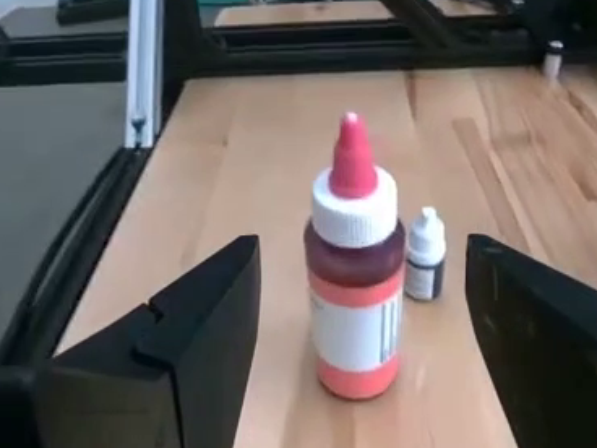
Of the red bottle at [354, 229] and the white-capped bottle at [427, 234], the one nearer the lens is the red bottle.
